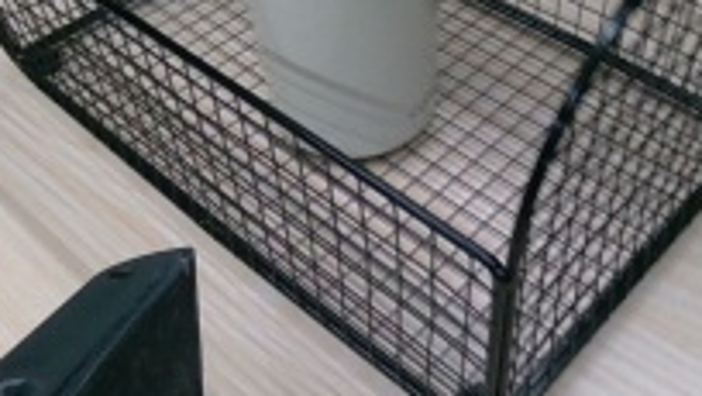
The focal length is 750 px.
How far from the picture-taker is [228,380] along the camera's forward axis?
28.1cm

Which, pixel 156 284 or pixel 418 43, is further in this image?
pixel 418 43

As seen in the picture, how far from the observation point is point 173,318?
89 millimetres

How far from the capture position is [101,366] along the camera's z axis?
0.235 feet

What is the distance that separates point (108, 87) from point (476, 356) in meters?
0.240

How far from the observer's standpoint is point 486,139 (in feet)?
1.151

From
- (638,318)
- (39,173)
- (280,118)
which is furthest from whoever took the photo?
(39,173)

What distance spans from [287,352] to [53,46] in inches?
9.23

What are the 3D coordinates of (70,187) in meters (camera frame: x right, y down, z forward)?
(-0.128, -0.004, 0.355)

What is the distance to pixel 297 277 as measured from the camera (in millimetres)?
309

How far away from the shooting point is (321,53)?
0.975 feet

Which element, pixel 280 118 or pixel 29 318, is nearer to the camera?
pixel 280 118

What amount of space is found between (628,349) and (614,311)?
0.62 inches

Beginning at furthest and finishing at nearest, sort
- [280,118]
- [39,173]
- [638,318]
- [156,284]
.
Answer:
[39,173]
[638,318]
[280,118]
[156,284]

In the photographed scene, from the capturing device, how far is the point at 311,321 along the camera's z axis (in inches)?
11.64

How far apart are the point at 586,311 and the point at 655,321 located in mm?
29

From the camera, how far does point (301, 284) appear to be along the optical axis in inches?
12.04

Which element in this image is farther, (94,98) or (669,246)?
(94,98)

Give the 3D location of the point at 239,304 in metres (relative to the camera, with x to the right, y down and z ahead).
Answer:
(-0.044, 0.043, 0.303)

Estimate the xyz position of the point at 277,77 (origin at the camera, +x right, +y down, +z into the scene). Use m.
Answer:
(-0.030, -0.050, 0.321)

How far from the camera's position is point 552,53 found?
392 mm

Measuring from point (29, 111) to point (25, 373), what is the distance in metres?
0.356

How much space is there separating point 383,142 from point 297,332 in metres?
0.095
